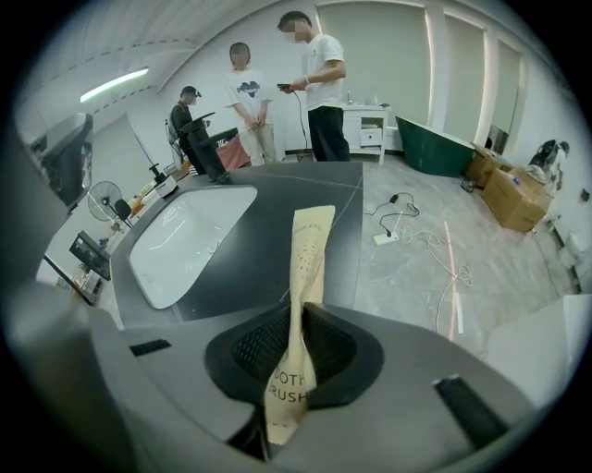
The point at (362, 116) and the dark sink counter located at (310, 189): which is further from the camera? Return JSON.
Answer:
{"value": "point at (362, 116)"}
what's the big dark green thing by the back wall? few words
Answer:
a green bathtub
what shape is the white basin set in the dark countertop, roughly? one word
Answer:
Rectangular
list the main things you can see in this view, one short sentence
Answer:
A gripper holding a paper packet, a dark counter with a white basin, three people standing, a green tub, cardboard boxes, a fan and some cables.
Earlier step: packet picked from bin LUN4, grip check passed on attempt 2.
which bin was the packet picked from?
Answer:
The packet was picked from bin LUN4.
